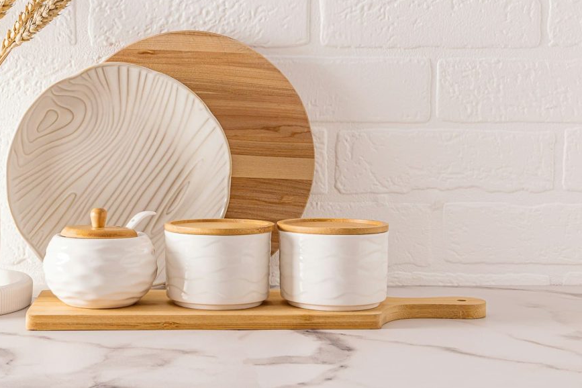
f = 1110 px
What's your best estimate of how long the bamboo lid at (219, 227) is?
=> About 9.3 centimeters.
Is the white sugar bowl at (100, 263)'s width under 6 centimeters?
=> no
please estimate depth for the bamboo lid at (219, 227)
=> Its depth is about 96.5 centimeters.
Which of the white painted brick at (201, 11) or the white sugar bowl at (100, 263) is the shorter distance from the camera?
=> The white sugar bowl, it seems.
